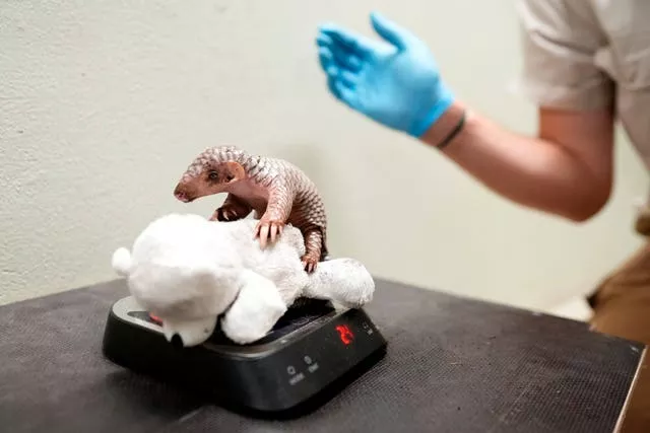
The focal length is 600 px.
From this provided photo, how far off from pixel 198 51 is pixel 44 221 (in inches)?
10.4

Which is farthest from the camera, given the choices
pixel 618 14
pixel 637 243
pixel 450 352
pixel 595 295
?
pixel 637 243

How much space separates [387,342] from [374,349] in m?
0.05

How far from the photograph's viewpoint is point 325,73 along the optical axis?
0.85 m

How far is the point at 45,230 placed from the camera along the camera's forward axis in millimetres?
622

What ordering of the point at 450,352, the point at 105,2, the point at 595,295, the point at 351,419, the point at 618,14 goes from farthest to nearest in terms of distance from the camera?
the point at 595,295 → the point at 618,14 → the point at 105,2 → the point at 450,352 → the point at 351,419

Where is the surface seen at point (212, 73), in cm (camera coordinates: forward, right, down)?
(73, -14, -17)

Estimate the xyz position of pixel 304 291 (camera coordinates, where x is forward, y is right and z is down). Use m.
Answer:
(0.44, -0.02, 0.06)

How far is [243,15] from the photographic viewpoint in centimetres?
76

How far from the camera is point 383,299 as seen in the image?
68 centimetres

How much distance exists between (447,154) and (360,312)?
0.50 metres

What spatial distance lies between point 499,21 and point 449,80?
205 millimetres

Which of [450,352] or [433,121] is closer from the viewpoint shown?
[450,352]

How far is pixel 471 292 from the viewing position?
120 cm

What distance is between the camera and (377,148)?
0.97m

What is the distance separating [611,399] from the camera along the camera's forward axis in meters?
0.43

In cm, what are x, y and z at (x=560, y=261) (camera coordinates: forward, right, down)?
(145, 57, 11)

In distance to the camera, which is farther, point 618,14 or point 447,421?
point 618,14

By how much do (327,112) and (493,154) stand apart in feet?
0.85

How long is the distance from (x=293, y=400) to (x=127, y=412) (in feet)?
0.35

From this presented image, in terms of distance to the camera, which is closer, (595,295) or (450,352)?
(450,352)

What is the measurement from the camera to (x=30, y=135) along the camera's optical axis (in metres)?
0.60

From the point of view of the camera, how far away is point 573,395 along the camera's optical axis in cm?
44
